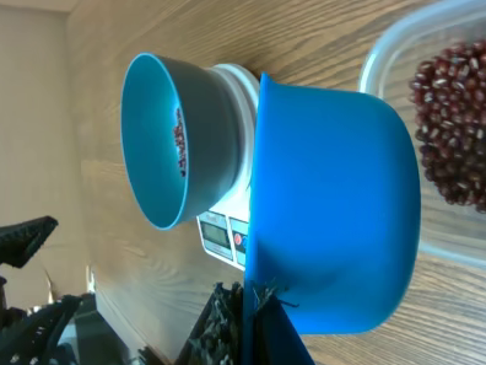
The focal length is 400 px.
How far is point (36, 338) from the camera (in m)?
0.337
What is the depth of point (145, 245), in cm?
73.3
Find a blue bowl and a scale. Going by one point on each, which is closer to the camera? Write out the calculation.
Blue bowl: pixel (199, 189), depth ≈ 33.7 cm
Scale: pixel (223, 223), depth ≈ 45.1 cm
Compare the depths: 33.7 < 45.1
Closer to the camera: blue bowl
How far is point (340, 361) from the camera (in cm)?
35.2
